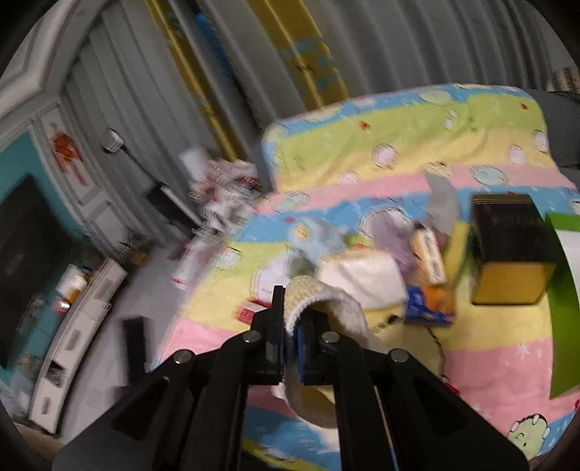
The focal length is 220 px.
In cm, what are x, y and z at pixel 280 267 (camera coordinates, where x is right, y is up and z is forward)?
(-2.1, -6.3, 45.3)

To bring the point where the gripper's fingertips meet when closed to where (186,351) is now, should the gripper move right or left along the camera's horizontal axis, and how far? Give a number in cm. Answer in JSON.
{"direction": "left", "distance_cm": 3.8}

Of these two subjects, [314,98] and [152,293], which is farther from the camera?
[152,293]

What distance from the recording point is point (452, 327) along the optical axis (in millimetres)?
216

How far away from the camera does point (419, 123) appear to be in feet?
1.59

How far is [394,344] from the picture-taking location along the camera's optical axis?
9.51 inches

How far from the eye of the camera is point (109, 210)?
5.616 ft

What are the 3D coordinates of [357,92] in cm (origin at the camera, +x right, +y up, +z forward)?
(30.5, 65.9, 83.3)

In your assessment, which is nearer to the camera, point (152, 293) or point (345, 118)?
point (345, 118)

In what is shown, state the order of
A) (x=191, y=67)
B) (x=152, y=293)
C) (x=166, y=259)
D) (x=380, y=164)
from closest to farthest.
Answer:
(x=380, y=164)
(x=191, y=67)
(x=152, y=293)
(x=166, y=259)

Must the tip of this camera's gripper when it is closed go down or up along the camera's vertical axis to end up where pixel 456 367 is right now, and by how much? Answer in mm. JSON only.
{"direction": "down", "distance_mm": 119}

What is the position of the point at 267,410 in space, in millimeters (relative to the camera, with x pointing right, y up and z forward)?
(-31, -230, 227)

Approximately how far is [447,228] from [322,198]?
364 millimetres

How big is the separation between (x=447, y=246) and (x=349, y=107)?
0.56 m

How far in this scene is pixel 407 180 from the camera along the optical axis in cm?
48.9

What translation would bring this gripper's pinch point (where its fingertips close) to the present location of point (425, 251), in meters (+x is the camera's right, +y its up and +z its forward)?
(0.174, 0.016, 0.123)

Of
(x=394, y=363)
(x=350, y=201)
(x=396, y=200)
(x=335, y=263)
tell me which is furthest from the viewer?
(x=350, y=201)

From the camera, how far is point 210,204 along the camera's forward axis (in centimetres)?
81.5

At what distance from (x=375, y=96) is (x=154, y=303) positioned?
1768 mm

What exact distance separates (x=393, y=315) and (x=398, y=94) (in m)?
0.65

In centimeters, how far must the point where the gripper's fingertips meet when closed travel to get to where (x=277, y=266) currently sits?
33.0

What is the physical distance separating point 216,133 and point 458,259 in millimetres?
1272

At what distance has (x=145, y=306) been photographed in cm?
137.6

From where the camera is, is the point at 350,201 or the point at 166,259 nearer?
the point at 350,201

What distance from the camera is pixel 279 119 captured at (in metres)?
1.01

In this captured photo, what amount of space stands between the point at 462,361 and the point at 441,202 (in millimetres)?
250

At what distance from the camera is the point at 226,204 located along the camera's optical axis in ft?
2.56
